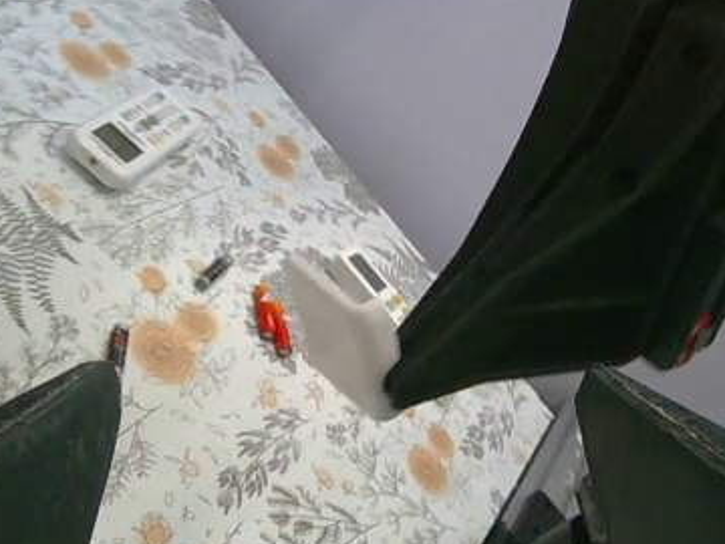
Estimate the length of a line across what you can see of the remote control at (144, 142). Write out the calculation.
Physical size ~ 5.0 cm
Endpoints: (115, 107), (160, 162)
Size in pixels = sqrt((160 - 115)**2 + (162 - 107)**2) = 71 px
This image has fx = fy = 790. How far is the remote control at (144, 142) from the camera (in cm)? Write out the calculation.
Depth = focal length * physical size / size in pixels = 790 * 5.0 / 71 = 55.6 cm
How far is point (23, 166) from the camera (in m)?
0.488
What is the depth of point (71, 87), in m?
0.569
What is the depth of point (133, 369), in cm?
44.9
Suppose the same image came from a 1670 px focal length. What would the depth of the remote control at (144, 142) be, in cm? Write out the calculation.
Depth = focal length * physical size / size in pixels = 1670 * 5.0 / 71 = 117.6 cm
